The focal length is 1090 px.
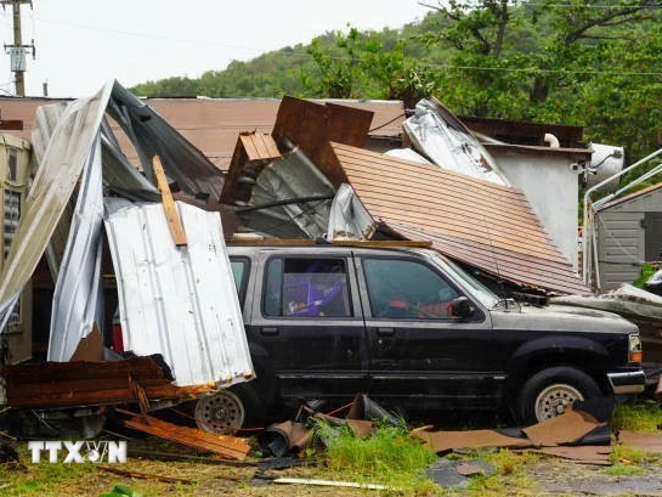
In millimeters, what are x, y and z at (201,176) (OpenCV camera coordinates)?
(-1521, -839, 12815)

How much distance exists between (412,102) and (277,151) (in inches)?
305

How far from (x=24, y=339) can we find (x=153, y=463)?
305 cm

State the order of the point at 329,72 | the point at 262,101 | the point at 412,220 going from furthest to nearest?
the point at 329,72 → the point at 262,101 → the point at 412,220

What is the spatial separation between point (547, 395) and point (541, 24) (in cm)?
4300

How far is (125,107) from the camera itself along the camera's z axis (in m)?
11.9

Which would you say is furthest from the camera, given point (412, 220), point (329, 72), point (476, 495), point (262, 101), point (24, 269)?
point (329, 72)

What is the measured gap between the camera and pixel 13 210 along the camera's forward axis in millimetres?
10434

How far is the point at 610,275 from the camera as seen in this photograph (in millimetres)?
21110

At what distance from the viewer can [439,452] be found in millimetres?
8475

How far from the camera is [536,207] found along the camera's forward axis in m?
16.1

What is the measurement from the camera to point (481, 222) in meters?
12.0

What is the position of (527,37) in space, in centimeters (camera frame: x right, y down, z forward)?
(894, -960, 4959)

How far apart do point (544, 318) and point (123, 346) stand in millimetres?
3591

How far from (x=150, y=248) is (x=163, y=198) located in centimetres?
63

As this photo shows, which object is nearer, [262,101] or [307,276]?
[307,276]

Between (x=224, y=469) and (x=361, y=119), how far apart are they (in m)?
5.62

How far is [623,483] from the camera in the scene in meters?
7.47

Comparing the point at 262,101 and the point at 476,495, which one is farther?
the point at 262,101

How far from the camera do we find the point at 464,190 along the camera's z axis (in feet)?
41.5

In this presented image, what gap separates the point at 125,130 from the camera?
1196cm

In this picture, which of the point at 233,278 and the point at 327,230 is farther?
the point at 327,230

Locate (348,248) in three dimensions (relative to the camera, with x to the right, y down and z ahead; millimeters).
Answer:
(151, 0, 9710)
